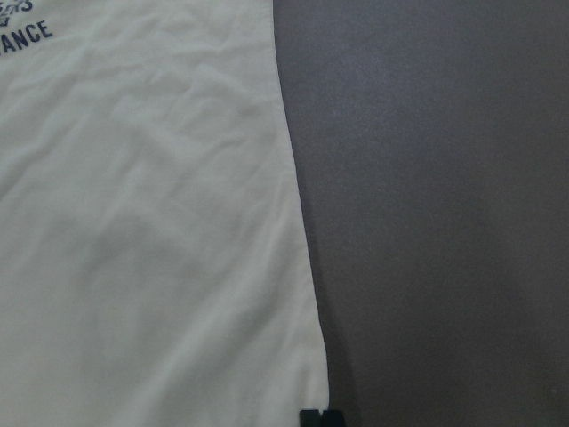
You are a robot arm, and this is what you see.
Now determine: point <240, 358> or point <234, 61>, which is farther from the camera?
Point <234, 61>
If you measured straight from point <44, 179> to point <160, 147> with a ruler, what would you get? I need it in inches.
Approx. 2.2 inches
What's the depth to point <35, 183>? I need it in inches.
Approx. 7.7 inches
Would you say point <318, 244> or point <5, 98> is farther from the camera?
Point <5, 98>
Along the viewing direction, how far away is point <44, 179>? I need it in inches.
Approx. 7.8 inches
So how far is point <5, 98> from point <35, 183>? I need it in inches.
Approx. 2.2 inches
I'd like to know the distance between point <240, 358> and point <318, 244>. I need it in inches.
Approx. 2.3 inches
